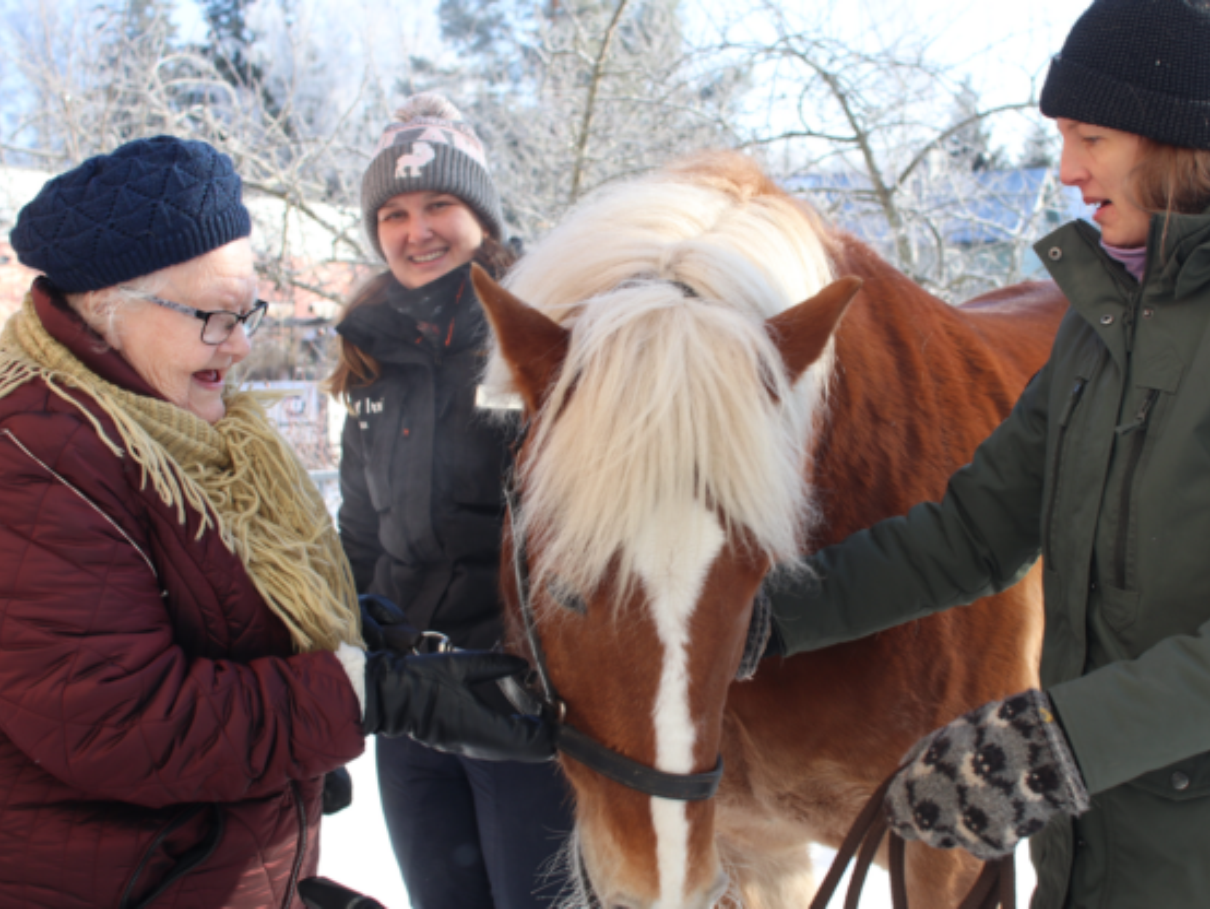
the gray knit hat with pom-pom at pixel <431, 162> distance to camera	172 centimeters
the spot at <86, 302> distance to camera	121 centimeters
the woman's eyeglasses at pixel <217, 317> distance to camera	126 centimeters
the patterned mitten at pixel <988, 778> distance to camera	101 centimeters
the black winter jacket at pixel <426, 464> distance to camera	158 centimeters
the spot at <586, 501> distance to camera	113 centimeters
